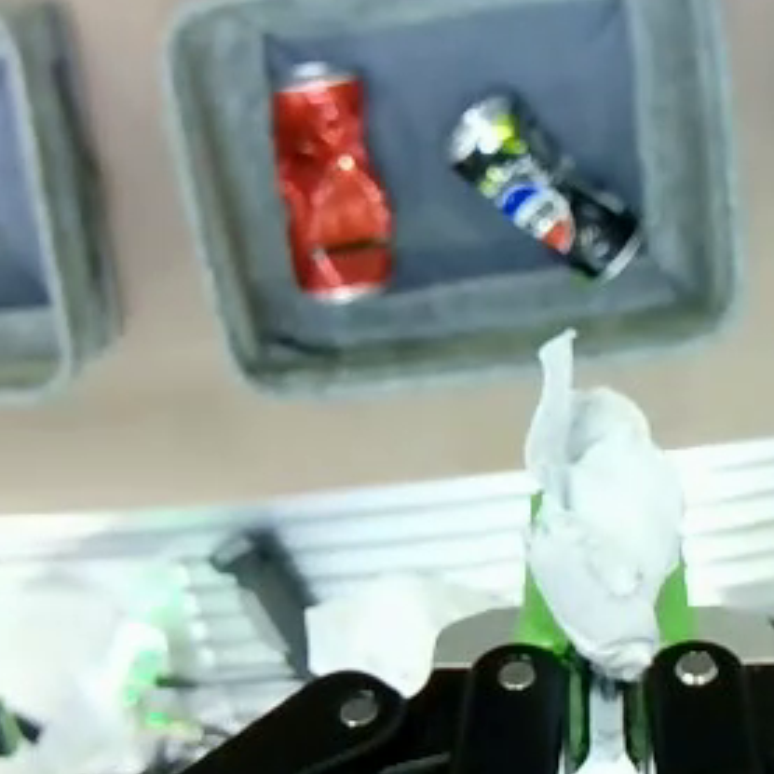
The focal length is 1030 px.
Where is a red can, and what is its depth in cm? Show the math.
Location: (342, 222)
Endpoints: (314, 66), (351, 298)
Size in pixels = sqrt((351 - 314)^2 + (298 - 66)^2) = 235 px
True size: about 12.9 cm
Distance = focal length * true size / size in pixels = 1030 * 12.9 / 235 = 56.5 cm
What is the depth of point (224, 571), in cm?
80.8
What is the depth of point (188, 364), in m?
0.63
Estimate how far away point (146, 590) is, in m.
0.84
